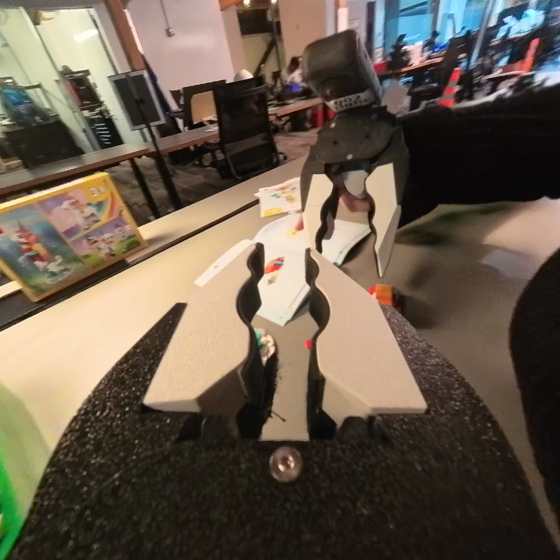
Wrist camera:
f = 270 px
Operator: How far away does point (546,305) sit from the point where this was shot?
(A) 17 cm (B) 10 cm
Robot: A
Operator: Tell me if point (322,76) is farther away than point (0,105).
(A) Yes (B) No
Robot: B
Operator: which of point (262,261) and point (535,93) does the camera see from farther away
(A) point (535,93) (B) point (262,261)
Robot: A
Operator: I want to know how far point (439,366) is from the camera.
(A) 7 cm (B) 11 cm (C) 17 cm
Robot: A
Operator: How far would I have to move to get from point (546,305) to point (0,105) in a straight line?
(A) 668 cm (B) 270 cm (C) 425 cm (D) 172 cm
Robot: A
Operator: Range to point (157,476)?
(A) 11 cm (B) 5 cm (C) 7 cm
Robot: B
